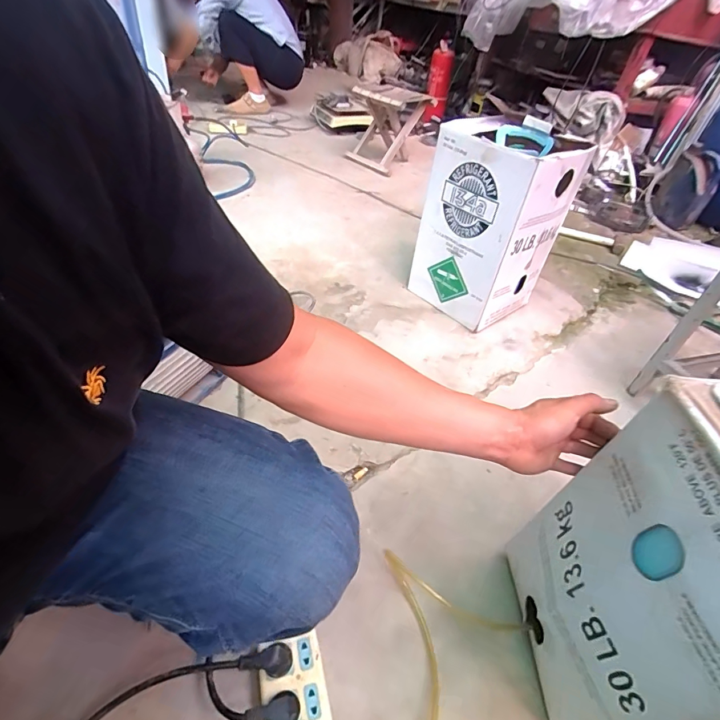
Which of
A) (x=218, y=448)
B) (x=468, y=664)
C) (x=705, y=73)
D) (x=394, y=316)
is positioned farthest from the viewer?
(x=705, y=73)

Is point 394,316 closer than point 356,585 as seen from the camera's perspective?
No

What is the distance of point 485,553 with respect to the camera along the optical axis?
0.670 m

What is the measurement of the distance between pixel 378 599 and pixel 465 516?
0.207 metres

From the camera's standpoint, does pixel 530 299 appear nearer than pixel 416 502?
No

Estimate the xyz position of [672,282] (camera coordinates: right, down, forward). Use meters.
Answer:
(0.985, -0.246, 1.315)

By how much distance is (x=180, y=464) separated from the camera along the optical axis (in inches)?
12.76

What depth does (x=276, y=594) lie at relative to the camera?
278 mm

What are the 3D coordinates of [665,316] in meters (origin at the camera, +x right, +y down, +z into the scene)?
(0.918, -0.131, 1.254)

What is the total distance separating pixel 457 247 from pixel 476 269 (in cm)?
6.8

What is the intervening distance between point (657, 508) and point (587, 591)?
0.136 m

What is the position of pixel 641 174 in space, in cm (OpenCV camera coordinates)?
(117.4, -77.2, 174.0)

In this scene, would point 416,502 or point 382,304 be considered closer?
point 416,502

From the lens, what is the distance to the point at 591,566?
0.450 metres

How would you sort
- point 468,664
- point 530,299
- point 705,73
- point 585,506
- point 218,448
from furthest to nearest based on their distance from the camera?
1. point 705,73
2. point 530,299
3. point 468,664
4. point 585,506
5. point 218,448

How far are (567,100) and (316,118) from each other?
112.9cm

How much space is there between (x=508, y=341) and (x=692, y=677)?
78.1cm

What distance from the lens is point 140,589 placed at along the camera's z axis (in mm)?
303

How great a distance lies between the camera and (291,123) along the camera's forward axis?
2072 millimetres

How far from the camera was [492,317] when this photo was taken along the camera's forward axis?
1034 millimetres

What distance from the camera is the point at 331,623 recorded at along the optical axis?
0.585 meters

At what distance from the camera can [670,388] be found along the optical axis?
0.378 m

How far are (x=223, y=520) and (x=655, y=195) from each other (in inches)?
76.91
